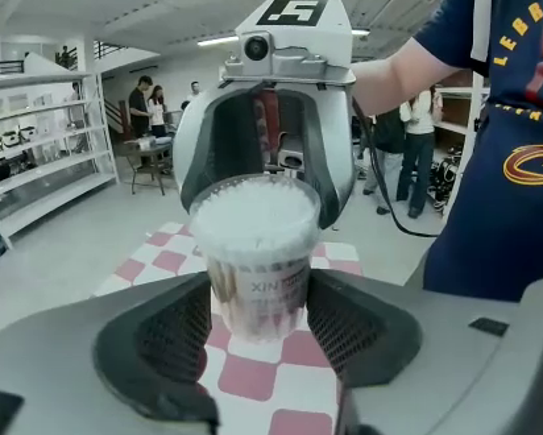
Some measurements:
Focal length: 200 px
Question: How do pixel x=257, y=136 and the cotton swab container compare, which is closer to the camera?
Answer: The cotton swab container

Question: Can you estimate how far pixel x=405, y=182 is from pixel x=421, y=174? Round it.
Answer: ~27 cm

